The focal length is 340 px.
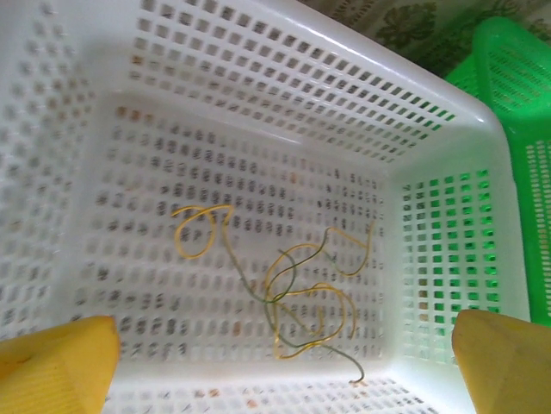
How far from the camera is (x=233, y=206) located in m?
0.263

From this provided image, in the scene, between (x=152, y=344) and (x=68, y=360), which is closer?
(x=68, y=360)

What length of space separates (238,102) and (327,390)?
24.3 centimetres

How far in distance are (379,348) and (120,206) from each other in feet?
0.836

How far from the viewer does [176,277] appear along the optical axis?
233 mm

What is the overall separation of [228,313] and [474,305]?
20.0cm

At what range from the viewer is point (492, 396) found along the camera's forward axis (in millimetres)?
78

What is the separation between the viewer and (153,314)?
223 millimetres

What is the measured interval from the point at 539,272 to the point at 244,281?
1.349 feet

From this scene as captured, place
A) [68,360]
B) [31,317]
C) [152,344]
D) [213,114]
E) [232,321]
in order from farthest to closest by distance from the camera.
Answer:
[213,114]
[232,321]
[152,344]
[31,317]
[68,360]

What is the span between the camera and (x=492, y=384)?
3.08 inches

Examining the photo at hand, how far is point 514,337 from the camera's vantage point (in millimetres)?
73

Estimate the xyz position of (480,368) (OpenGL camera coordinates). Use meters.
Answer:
(0.050, -0.040, -0.082)

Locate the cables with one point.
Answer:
(288, 297)

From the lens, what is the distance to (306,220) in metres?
0.293

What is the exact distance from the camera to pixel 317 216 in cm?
30.0

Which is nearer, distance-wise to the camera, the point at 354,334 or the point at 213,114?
the point at 213,114

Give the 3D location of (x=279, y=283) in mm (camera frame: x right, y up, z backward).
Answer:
(1, -60, -268)
